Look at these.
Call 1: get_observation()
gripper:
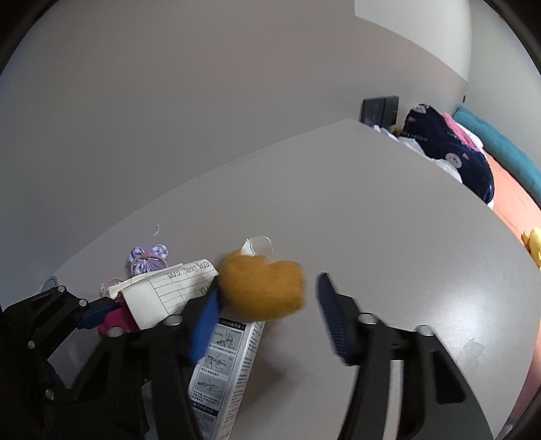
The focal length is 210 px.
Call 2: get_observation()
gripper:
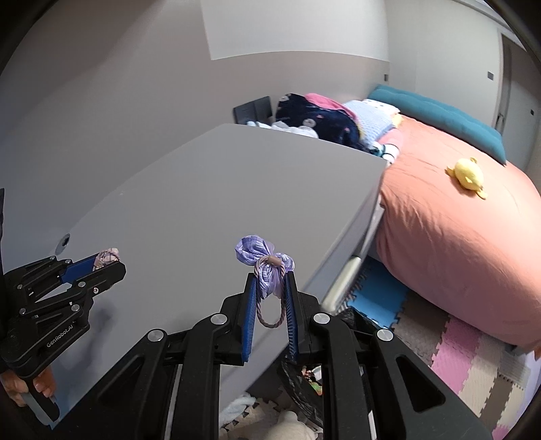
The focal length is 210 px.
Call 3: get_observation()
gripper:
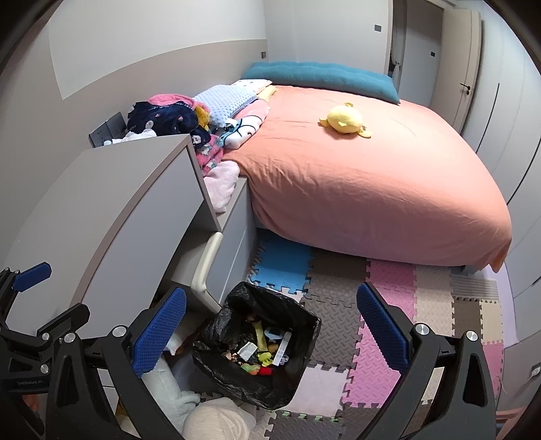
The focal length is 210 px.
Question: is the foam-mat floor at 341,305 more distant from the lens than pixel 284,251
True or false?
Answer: False

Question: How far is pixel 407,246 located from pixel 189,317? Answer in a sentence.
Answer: It comes to 101.0 centimetres.

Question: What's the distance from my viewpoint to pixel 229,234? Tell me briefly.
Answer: 69.6 centimetres, roughly.

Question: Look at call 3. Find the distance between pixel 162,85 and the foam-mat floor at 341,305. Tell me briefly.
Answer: Looks like 135.3 centimetres.

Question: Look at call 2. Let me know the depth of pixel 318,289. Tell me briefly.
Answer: About 27.4 centimetres from the camera.

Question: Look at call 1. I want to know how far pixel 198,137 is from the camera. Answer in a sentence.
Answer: It's 21.8 centimetres away.

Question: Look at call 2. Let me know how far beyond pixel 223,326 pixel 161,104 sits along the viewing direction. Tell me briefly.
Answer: by 33.9 centimetres

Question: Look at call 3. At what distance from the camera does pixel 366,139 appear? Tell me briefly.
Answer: Roughly 87.5 centimetres.

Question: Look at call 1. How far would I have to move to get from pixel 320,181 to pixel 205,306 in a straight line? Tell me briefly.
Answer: Looks like 19.0 centimetres.

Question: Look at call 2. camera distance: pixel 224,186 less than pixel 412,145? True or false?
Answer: True

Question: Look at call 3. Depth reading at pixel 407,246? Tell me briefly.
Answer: Roughly 81.8 centimetres from the viewpoint.

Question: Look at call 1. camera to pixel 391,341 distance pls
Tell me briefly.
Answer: Somewhere near 6.2 centimetres.

